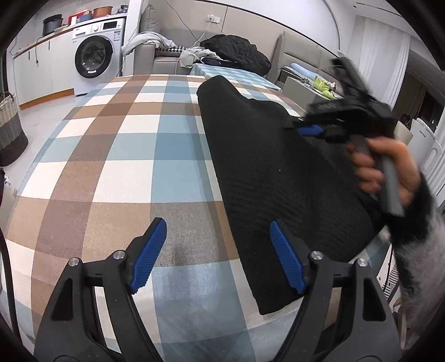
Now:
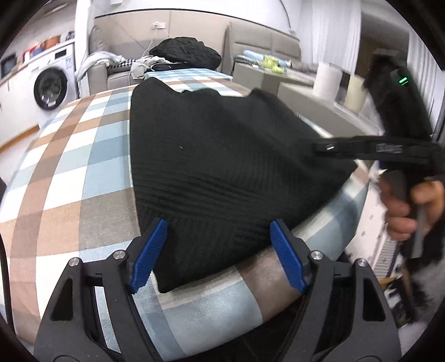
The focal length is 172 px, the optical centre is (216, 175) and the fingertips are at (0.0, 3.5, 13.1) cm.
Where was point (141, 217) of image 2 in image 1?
[241, 239]
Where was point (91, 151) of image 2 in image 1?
[156, 143]
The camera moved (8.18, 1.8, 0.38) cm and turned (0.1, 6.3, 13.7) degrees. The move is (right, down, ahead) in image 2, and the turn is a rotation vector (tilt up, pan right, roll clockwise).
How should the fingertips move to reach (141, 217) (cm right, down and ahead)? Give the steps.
In image 1: (241, 239)
Lens distortion: too large to triangulate
Depth by eye ≈ 13.3 cm
Right of the camera ≈ -6.3 cm
Down from the camera ≈ 3.5 cm
From the fingertips = (right, down, depth) - fingertips = (-6.3, 3.5, 13.3) - (0.0, 3.5, 13.1) = (-6.3, 0.0, 0.2) cm
Between the fingers? no
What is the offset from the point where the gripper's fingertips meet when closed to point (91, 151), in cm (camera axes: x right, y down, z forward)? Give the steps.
In image 1: (156, 143)
Lens distortion: too large to triangulate
Depth by eye ≈ 22.6 cm
Right of the camera ≈ -20.6 cm
Down from the camera ≈ -4.1 cm
From the fingertips = (right, down, depth) - fingertips = (-20.6, -4.1, 22.6) - (0.0, 3.5, 13.1) = (-20.6, -7.6, 9.5) cm
Between the fingers? no
